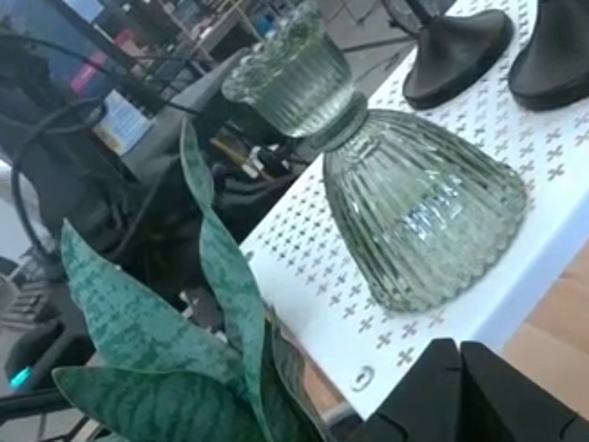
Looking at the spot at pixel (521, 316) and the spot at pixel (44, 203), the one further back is the spot at pixel (44, 203).
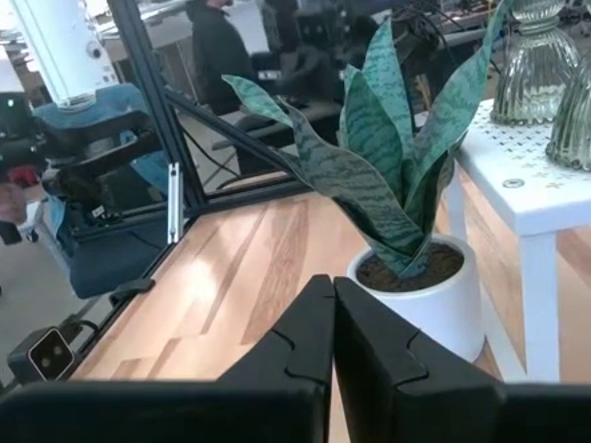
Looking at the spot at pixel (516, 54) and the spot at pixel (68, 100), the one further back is the spot at pixel (68, 100).
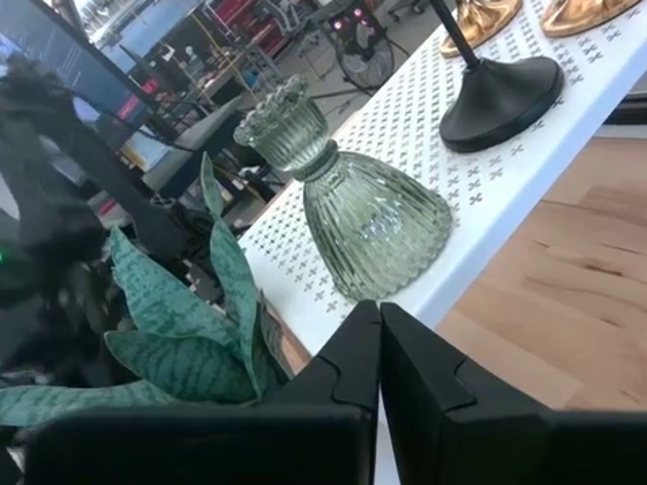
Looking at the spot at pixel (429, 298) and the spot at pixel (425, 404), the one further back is the spot at pixel (429, 298).
